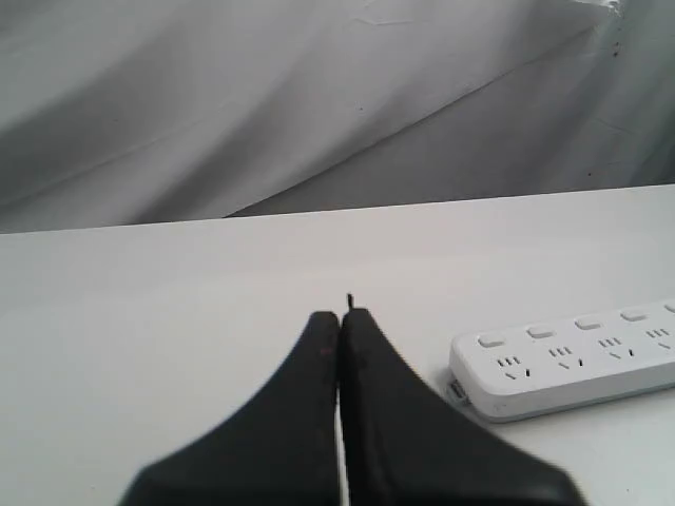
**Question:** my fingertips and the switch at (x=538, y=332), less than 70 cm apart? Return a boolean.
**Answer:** True

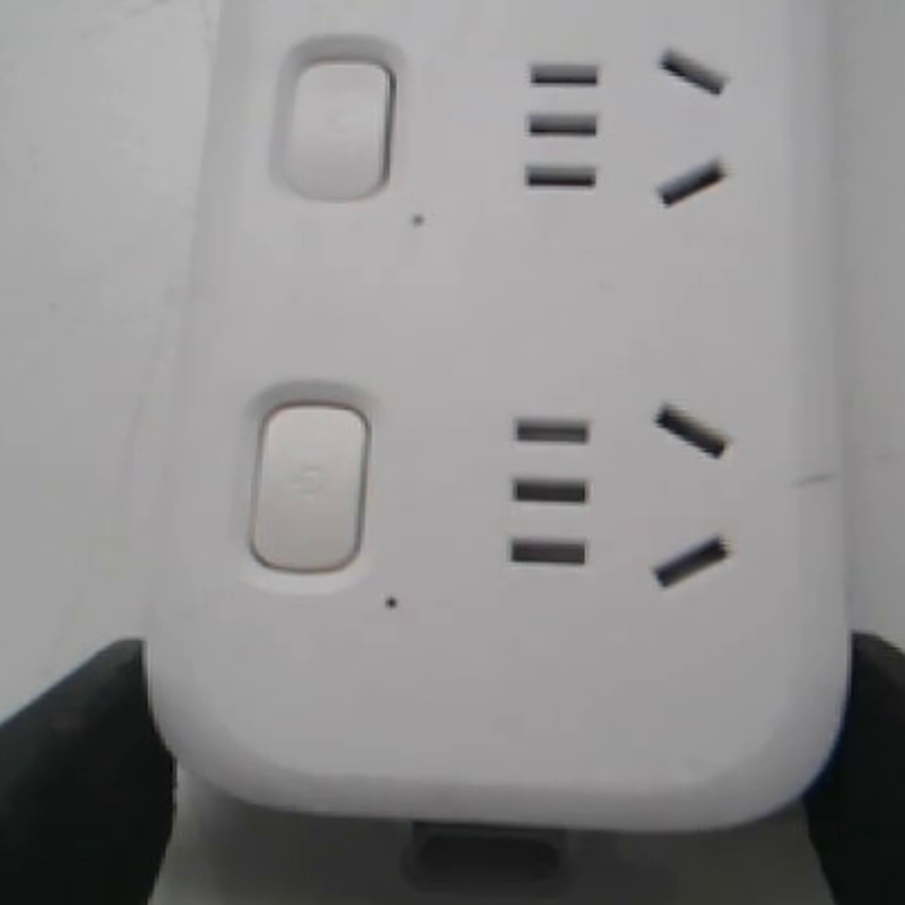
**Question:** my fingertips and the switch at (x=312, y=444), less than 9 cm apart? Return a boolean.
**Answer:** True

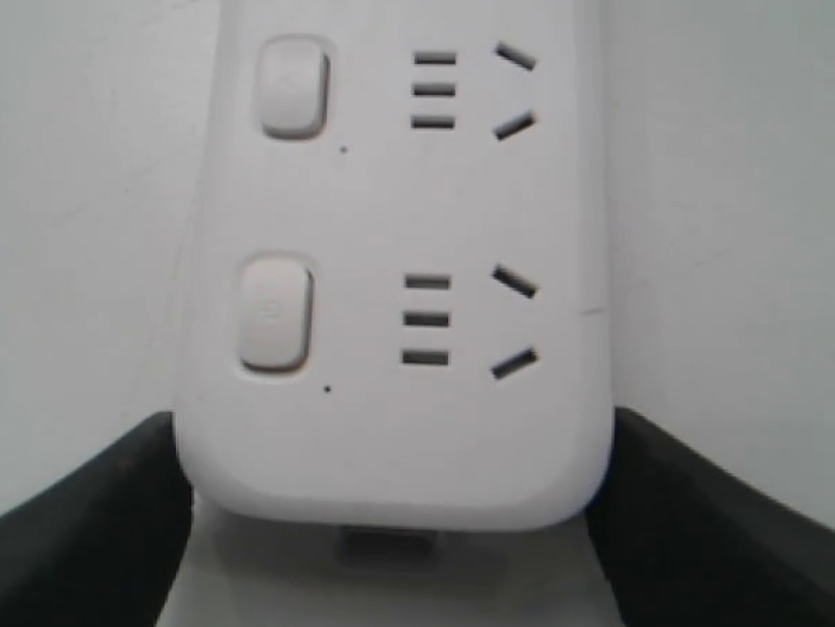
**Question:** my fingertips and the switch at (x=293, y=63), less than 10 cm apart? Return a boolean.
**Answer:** True

